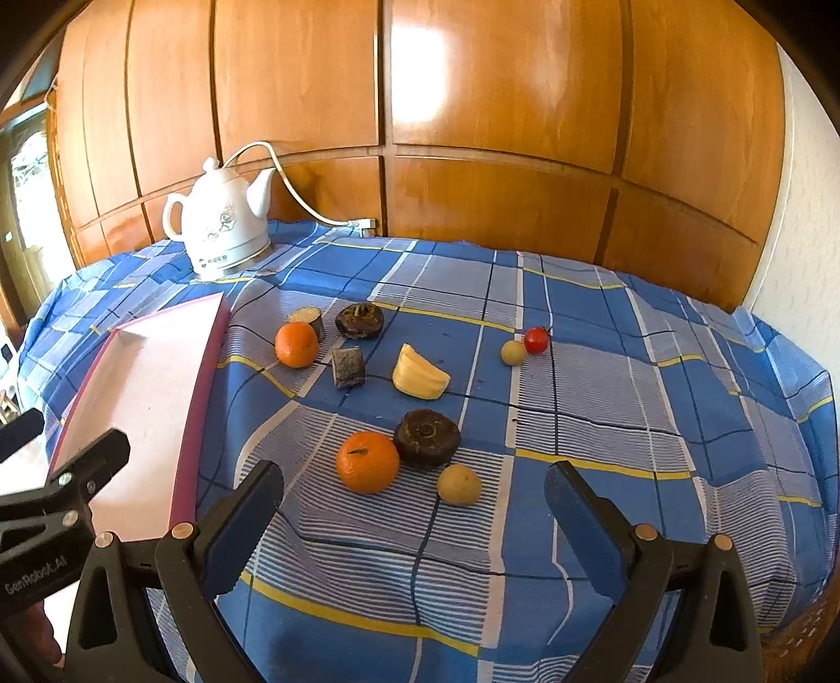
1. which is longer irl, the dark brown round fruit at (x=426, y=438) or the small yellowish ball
The dark brown round fruit.
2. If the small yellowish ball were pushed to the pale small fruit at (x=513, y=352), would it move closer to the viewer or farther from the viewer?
Farther.
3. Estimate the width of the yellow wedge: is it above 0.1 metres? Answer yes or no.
No.
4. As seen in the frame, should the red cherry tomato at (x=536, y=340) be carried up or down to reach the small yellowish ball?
Down.
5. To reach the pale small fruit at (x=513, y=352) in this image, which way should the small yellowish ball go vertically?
Up.
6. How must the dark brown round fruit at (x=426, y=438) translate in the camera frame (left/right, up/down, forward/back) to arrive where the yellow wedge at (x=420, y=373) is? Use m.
0.003 metres to the left, then 0.041 metres up, then 0.045 metres forward.
